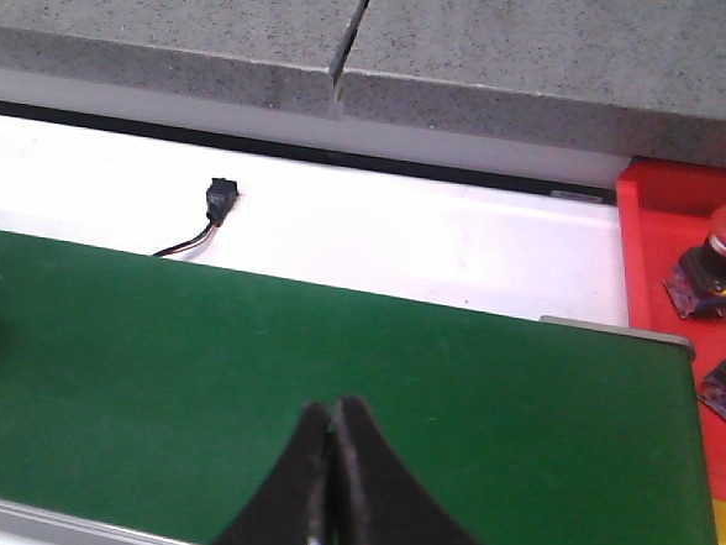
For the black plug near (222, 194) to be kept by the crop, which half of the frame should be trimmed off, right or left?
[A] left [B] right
B
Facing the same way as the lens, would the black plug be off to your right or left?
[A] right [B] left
B
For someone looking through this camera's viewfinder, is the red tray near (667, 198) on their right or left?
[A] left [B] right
B
